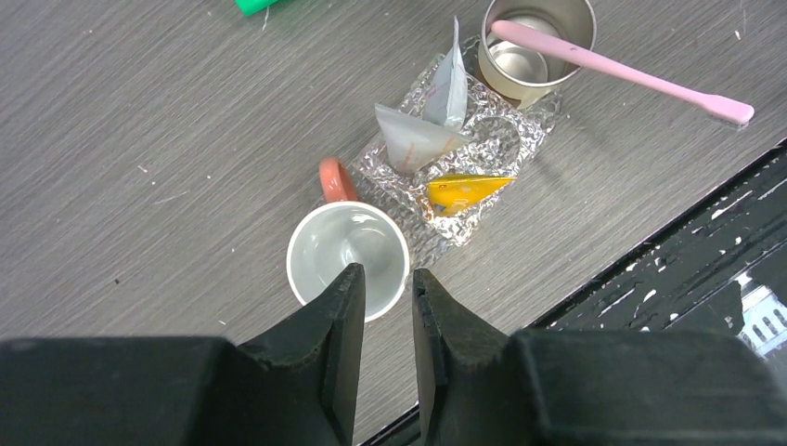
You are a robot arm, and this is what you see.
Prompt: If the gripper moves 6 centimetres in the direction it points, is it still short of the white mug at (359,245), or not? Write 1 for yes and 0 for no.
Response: 1

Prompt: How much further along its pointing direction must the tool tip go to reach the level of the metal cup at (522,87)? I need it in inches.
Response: 7 inches

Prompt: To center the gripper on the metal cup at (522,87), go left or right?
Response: right

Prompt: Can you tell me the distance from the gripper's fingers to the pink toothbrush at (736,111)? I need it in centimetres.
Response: 21 centimetres

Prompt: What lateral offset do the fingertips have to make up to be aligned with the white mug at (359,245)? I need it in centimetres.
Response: left by 3 centimetres

